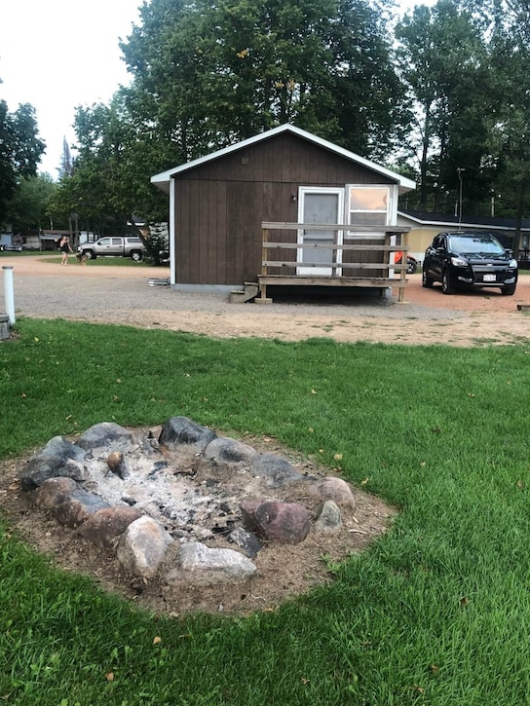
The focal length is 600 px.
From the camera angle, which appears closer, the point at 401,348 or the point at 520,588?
the point at 520,588

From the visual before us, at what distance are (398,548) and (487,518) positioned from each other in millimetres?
564

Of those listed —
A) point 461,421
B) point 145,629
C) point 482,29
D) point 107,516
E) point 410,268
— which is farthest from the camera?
point 482,29

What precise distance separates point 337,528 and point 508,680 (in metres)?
1.04

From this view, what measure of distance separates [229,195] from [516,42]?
81.9 feet

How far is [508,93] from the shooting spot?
29.4 meters

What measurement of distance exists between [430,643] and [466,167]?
47.5m

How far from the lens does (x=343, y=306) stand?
12665mm

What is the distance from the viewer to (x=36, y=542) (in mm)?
2612

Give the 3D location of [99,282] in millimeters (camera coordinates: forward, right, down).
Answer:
(17595, -4849, -2059)

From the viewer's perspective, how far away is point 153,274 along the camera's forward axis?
2314 centimetres

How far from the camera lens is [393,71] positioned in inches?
1219

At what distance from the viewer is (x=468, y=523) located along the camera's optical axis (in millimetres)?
2826

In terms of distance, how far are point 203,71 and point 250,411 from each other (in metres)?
25.0

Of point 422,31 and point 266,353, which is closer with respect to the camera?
point 266,353

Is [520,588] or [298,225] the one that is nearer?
[520,588]

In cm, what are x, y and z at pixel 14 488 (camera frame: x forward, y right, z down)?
(314, -132, 71)

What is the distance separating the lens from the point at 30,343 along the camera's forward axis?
6.53 metres

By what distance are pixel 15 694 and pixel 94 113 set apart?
4133 centimetres

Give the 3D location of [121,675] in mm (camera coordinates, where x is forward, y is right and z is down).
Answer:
(1844, -443, 995)

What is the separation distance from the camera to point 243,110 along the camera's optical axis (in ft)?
80.0

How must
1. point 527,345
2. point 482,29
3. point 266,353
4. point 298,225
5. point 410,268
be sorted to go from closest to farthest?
point 266,353 → point 527,345 → point 298,225 → point 410,268 → point 482,29

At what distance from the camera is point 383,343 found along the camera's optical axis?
796 centimetres
